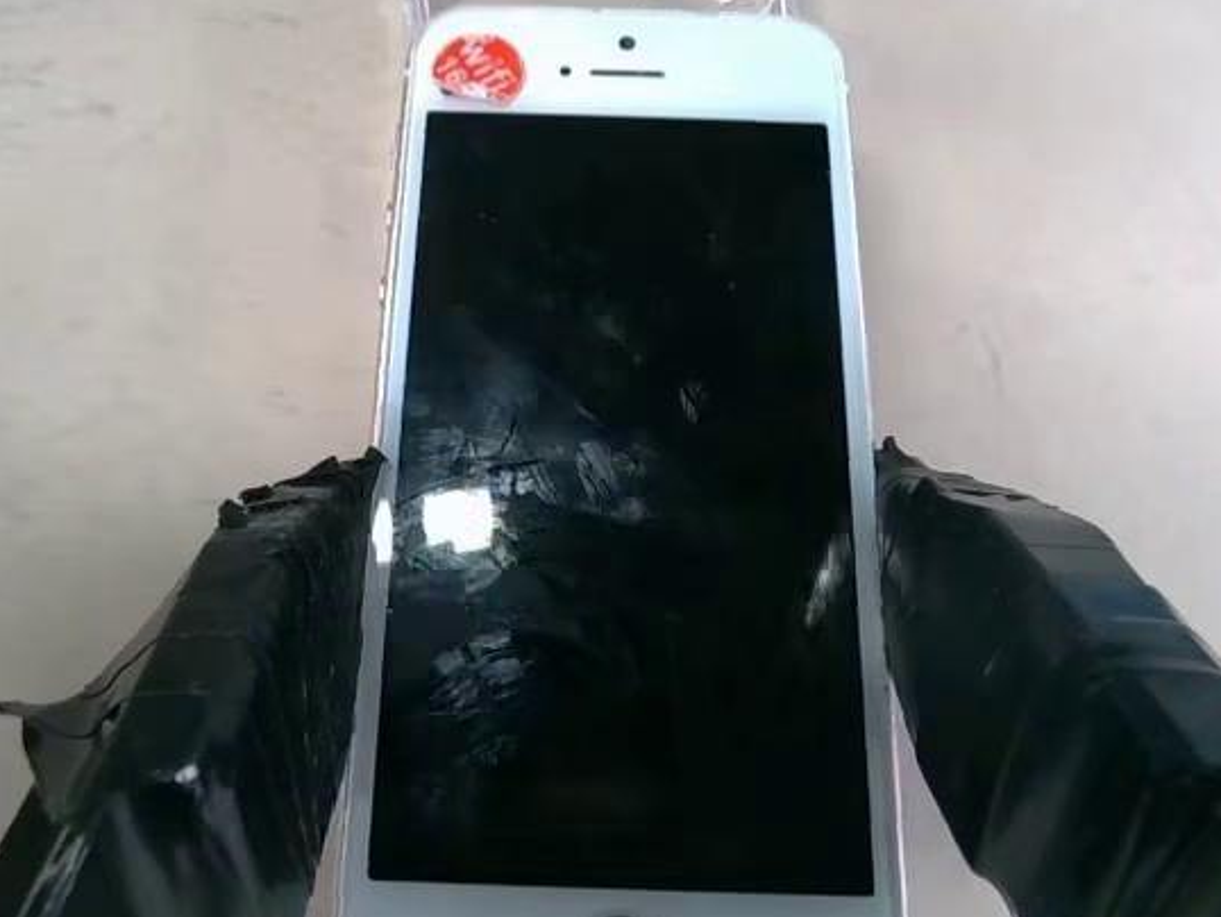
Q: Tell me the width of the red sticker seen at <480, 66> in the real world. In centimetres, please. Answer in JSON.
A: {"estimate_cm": 1.1}
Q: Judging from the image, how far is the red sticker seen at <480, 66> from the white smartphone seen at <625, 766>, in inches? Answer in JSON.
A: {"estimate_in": 3.4}
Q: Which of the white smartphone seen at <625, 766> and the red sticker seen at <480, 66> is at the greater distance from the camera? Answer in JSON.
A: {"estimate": "red sticker"}
